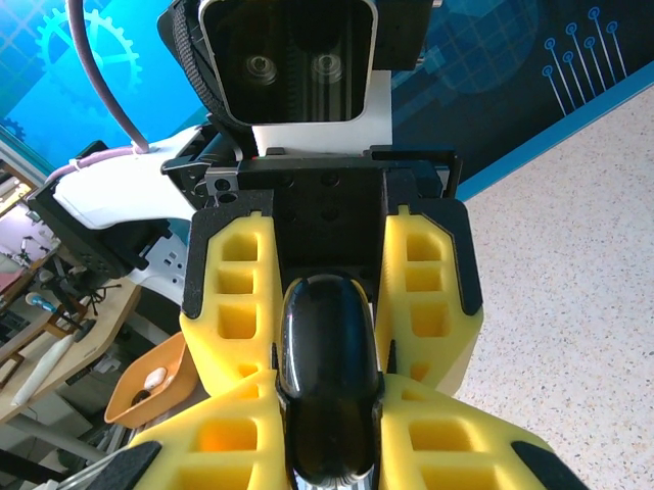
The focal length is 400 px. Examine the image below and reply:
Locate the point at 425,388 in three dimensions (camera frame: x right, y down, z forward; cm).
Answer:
(2.0, 2.8, 8.1)

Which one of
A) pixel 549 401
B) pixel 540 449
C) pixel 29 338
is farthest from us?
pixel 29 338

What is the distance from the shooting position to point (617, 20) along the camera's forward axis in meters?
0.652

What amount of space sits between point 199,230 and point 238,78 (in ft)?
0.153

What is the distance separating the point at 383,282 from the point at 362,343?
0.140 feet

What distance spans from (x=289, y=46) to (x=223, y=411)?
87 millimetres

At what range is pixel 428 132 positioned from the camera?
735 millimetres

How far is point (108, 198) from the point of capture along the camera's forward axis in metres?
0.360

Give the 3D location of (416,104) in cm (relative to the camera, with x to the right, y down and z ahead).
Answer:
(15.6, -25.6, 70.7)

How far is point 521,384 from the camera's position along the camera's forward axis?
0.443 m

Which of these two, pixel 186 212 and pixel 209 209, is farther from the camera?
pixel 186 212

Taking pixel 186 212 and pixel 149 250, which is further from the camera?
pixel 149 250

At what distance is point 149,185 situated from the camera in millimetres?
329

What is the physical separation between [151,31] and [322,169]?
2.062 ft

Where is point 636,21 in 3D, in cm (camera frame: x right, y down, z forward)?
(50.7, -37.5, 65.4)

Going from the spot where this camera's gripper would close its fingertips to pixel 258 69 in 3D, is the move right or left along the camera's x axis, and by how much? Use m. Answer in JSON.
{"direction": "left", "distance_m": 0.020}

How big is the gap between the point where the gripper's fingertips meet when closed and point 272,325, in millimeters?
26

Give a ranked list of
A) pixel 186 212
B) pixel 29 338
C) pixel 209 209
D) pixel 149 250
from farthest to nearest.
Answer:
pixel 29 338, pixel 149 250, pixel 186 212, pixel 209 209

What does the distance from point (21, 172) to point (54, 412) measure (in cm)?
278.4

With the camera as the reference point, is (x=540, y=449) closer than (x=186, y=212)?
Yes

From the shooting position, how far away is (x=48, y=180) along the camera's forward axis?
15.34 inches

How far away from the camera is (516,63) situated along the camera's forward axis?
67.8cm

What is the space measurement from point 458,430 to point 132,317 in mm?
2010

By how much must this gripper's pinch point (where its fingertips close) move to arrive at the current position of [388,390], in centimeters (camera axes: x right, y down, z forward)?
(1.1, -0.6, -1.2)

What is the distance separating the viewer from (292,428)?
0.235ft

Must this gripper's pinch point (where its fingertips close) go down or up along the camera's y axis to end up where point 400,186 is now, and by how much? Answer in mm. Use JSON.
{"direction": "up", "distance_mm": 55}

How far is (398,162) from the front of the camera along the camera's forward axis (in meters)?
0.141
